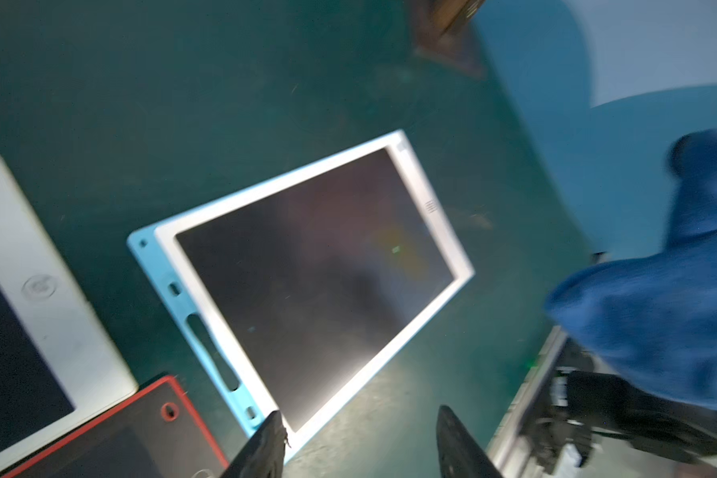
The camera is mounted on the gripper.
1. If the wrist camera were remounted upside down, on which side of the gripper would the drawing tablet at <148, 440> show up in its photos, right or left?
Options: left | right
right
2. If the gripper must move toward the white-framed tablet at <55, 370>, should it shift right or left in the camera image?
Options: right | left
left
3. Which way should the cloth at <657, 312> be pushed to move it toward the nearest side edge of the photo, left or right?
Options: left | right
right
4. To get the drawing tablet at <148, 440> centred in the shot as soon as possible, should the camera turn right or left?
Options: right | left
left
